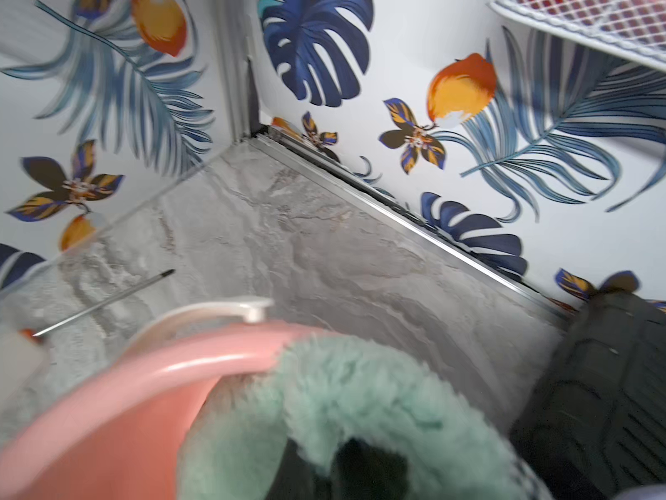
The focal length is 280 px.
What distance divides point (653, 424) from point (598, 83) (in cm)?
31.2

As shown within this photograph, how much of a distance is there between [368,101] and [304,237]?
0.225 metres

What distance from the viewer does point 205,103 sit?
19.98 inches

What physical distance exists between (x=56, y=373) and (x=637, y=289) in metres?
0.724

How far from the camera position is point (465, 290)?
435 millimetres

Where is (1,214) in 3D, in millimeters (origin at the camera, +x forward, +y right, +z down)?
(324, -400, -39)

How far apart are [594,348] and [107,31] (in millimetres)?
686

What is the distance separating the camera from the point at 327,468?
65 millimetres

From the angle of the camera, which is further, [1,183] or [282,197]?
[282,197]

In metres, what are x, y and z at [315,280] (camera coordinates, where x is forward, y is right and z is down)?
(0.406, -0.027, 0.040)

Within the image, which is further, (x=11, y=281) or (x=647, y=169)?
(x=11, y=281)

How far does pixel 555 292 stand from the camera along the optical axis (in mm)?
454

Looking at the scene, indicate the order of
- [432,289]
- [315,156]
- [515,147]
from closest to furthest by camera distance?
[515,147] < [432,289] < [315,156]

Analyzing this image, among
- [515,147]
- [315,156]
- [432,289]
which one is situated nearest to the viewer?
[515,147]

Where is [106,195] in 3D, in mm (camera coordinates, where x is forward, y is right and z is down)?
(421, -351, -79)

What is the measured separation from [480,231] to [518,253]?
0.208ft

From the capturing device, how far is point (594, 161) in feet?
1.049

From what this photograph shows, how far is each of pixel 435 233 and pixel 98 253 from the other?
54.1cm

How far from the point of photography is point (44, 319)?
336mm

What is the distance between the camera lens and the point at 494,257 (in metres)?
0.485

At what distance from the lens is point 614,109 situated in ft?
0.933

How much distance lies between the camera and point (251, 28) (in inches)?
19.13

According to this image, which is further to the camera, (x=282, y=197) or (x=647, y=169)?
(x=282, y=197)
